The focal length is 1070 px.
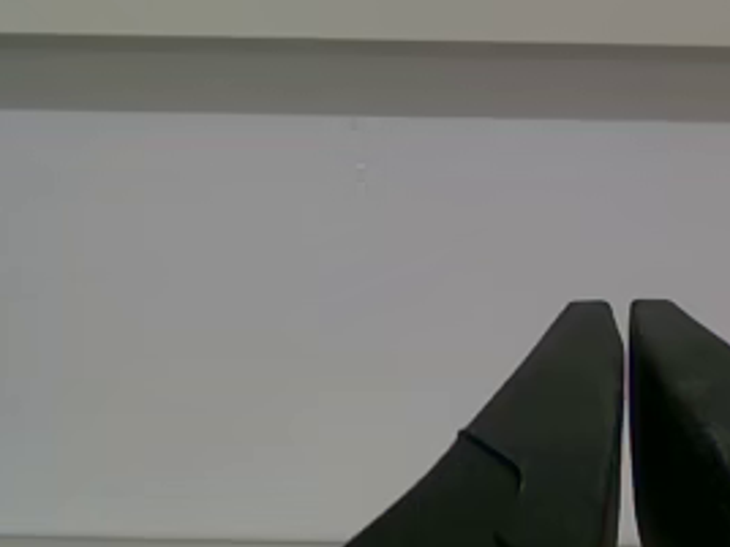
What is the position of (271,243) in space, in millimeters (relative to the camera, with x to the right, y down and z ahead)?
(-45, -16, 539)

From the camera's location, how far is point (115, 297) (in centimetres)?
55.8

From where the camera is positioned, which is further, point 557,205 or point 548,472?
point 557,205

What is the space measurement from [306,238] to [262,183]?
3.4 centimetres

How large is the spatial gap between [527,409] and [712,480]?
1.4cm

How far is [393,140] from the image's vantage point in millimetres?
510

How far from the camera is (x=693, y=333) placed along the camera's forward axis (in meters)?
0.094

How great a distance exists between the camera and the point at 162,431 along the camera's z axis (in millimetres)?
590

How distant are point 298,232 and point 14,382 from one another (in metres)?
0.169

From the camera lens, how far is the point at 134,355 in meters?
0.571

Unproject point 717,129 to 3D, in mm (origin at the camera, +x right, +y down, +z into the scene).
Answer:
(168, -68, 494)

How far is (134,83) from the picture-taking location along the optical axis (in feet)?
1.667

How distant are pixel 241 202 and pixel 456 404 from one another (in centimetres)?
15.3

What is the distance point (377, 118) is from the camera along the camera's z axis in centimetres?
50.6

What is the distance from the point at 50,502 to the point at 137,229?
16.9 centimetres

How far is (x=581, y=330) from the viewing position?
95 mm

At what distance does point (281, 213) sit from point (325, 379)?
0.309 ft

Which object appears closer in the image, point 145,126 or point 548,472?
point 548,472

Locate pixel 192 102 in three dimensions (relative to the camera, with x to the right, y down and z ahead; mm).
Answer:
(-79, -80, 510)

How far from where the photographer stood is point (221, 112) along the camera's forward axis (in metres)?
0.511
